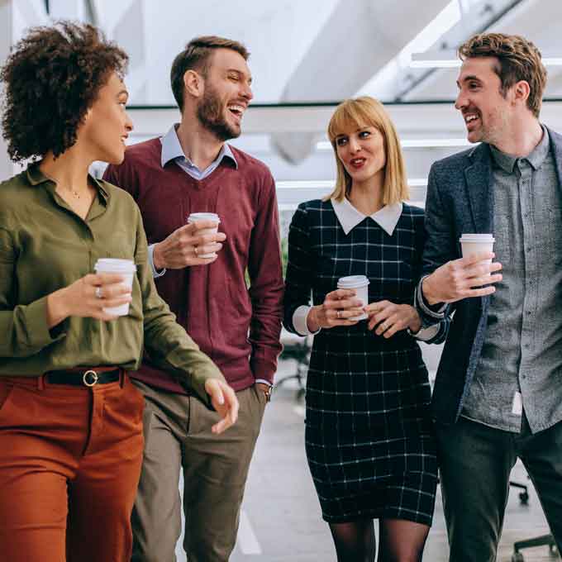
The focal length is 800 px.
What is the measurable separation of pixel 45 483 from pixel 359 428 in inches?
39.3

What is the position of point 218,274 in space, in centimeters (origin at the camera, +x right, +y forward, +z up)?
(-19, 238, 2)

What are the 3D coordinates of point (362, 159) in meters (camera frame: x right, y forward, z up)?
(0.25, 2.41, 0.37)

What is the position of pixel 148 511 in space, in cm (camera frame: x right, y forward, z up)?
(-37, 219, -63)

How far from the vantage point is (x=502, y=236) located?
224 cm

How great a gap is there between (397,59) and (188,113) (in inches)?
136

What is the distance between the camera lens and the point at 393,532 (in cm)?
223

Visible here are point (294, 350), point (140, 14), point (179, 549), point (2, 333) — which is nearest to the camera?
point (2, 333)

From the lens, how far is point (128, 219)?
1.92m

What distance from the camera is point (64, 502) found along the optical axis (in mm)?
1700

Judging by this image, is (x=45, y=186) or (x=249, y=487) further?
(x=249, y=487)

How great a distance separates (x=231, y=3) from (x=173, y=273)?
3696mm

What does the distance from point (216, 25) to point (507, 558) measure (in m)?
3.89

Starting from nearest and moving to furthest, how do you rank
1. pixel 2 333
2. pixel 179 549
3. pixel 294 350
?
1. pixel 2 333
2. pixel 179 549
3. pixel 294 350

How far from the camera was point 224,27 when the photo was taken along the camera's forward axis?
554cm

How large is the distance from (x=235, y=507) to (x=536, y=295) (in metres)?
1.11

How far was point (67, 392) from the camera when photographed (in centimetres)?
169

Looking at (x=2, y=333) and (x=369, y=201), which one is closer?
(x=2, y=333)

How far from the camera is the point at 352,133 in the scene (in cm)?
242

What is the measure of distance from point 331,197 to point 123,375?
38.8 inches

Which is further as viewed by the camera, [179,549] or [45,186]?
[179,549]

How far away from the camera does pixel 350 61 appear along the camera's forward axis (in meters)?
5.73

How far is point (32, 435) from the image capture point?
5.47 feet
